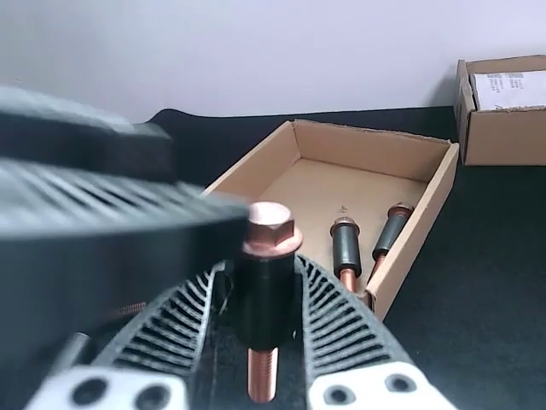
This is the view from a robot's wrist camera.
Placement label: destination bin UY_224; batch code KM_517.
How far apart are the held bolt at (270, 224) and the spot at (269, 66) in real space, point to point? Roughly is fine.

Somewhere around 38cm.

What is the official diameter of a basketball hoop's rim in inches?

The official inside diameter of a basketball hoop's rim is 18 inches.

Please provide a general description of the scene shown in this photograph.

A gripper with ribbed, dark fingers is holding a copper-coloured bolt fitted with a black sleeve. Behind it, an open cardboard box containing similar bolts rests on a black surface. Another cardboard box with a white label or paper is partly visible at the right, in front of a pale wall.

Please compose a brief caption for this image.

A robotic gripper holds a sleeved copper-coloured bolt near an open cardboard box.

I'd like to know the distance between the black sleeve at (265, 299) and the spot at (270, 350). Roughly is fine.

2cm

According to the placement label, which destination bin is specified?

The specified destination bin is UY_224.

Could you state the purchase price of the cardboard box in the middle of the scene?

The price of the cardboard box cannot be determined from the photograph.

